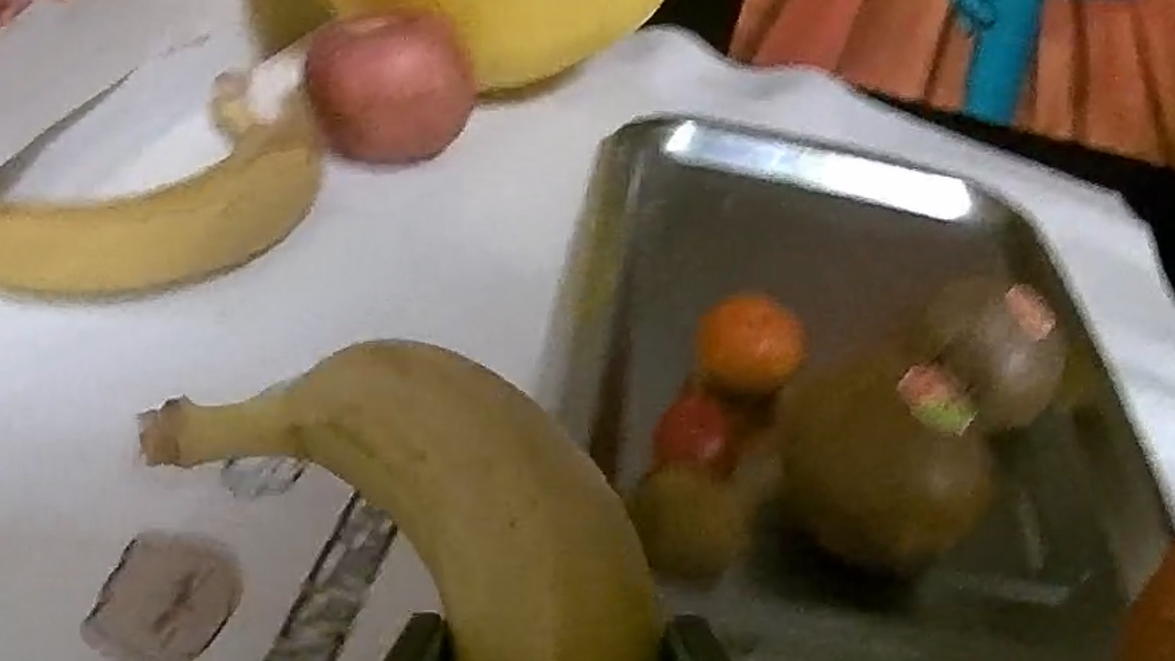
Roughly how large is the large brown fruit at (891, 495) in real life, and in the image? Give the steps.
Physical span ~ 5.6 cm
Opposite edges: (854, 362), (913, 572)
Apparent span = sqrt((913 - 854)**2 + (572 - 362)**2) = 218 px
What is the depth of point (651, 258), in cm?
35.9
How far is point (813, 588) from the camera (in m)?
0.244
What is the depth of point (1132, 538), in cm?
27.4
